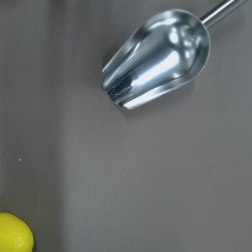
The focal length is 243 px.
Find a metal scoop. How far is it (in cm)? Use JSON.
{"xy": [157, 58], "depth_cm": 32.7}
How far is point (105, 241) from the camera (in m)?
0.373
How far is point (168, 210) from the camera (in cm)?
36.9
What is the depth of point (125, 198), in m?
0.368
